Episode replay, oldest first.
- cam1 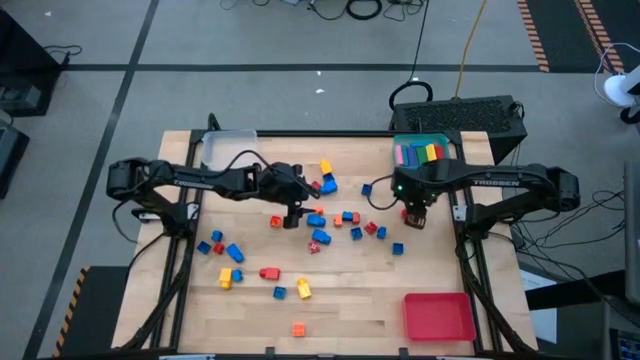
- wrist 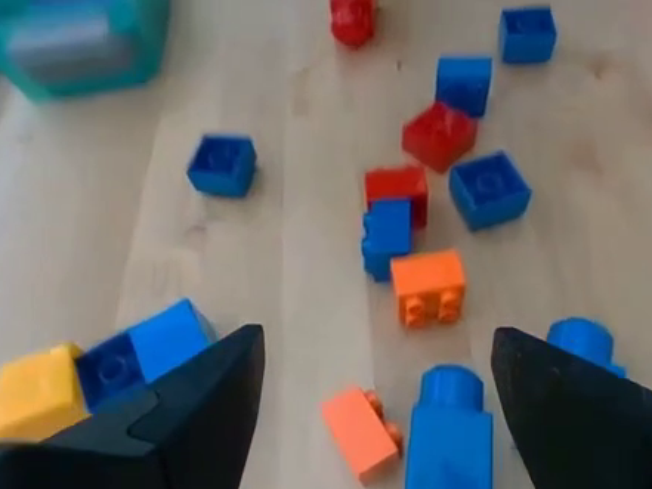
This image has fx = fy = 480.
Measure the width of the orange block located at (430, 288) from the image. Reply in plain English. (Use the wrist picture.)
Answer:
Roughly 3.2 cm.
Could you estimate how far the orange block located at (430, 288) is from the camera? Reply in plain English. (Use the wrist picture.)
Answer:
About 21.6 cm.
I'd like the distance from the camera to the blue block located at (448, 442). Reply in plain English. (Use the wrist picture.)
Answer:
18.3 cm.
